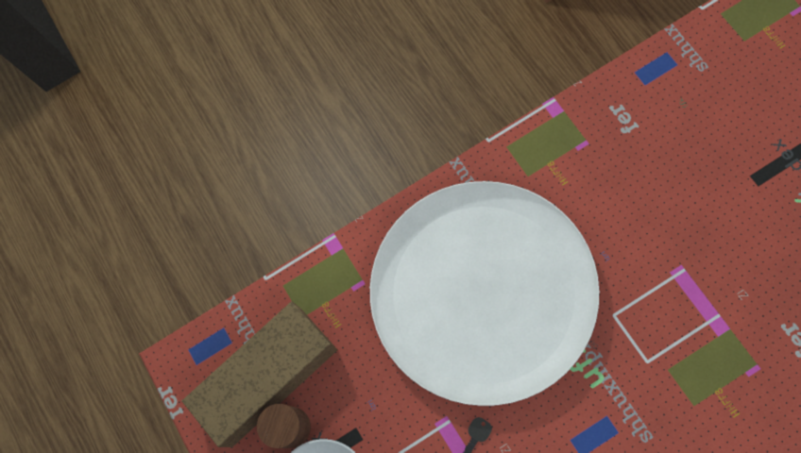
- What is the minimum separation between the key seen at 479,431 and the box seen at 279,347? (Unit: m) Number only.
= 0.16
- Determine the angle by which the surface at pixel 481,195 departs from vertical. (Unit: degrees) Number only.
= 58
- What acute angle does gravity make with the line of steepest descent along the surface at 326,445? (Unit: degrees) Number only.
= 37
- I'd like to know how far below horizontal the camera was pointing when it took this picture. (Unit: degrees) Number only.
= 73
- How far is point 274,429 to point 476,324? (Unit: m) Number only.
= 0.23
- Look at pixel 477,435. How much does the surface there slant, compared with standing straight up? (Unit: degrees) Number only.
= 88
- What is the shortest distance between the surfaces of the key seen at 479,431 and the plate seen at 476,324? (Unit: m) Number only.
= 0.02
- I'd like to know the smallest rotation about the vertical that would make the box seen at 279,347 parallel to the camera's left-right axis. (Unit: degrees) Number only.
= 42
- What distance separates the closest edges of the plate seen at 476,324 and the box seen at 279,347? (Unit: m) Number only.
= 0.05
